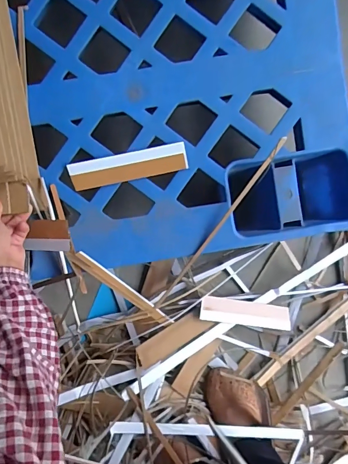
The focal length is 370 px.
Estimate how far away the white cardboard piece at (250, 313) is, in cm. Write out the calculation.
Edges: (200, 308), (290, 320)
Actual size: about 17.1 cm
Size in pixels = sqrt((290 - 200)^2 + (320 - 308)^2) = 91 px
Distance = focal length * actual size / size in pixels = 370 * 17.1 / 91 = 69.5 cm
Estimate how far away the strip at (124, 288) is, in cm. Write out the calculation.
Edges: (68, 252), (169, 323)
Actual size: about 19.8 cm
Size in pixels = sqrt((169 - 68)^2 + (323 - 252)^2) = 123 px
Distance = focal length * actual size / size in pixels = 370 * 19.8 / 123 = 59.6 cm
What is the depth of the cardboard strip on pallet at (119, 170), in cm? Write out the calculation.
Edges: (70, 178), (186, 155)
Actual size: about 18.2 cm
Size in pixels = sqrt((186 - 70)^2 + (178 - 155)^2) = 118 px
Distance = focal length * actual size / size in pixels = 370 * 18.2 / 118 = 57.1 cm
